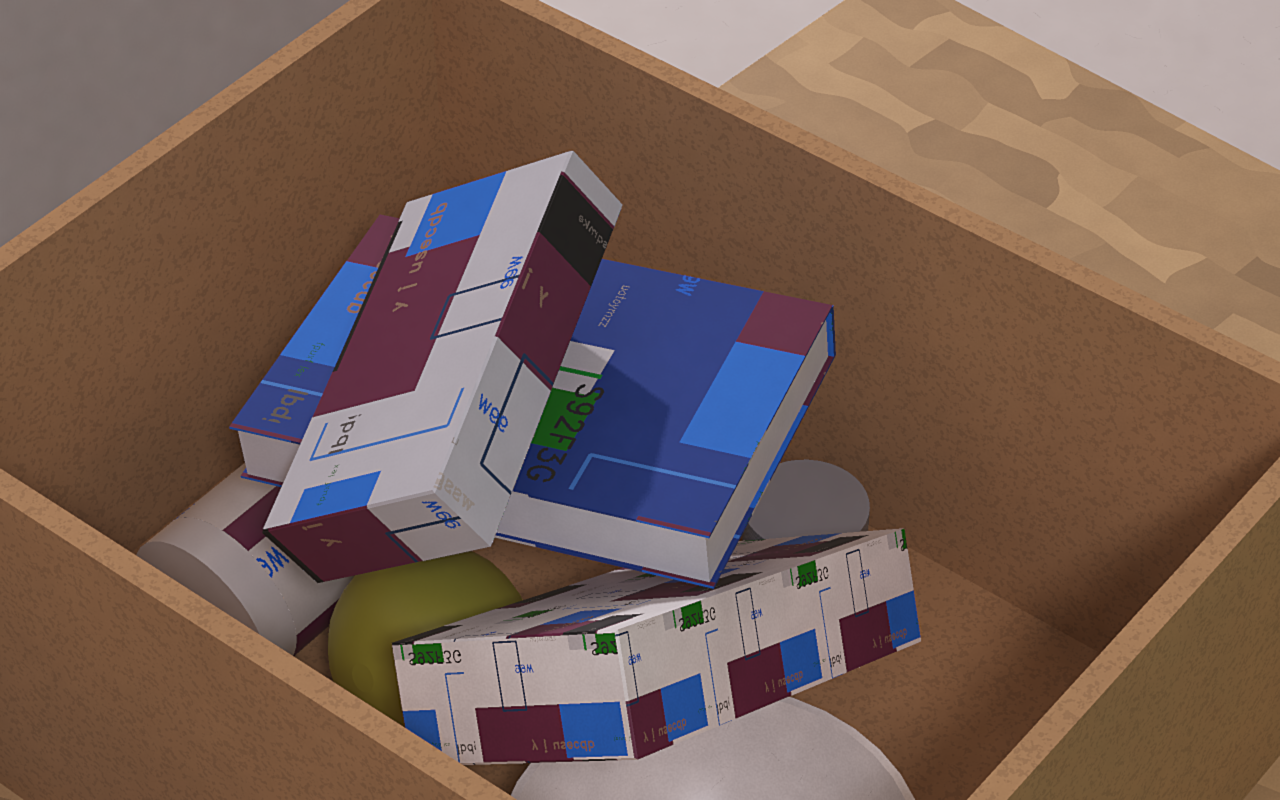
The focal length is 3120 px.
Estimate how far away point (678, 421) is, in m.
1.031
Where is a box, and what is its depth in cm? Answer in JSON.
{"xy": [445, 372], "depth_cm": 99.9}
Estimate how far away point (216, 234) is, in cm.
114.0
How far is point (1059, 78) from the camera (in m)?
1.393
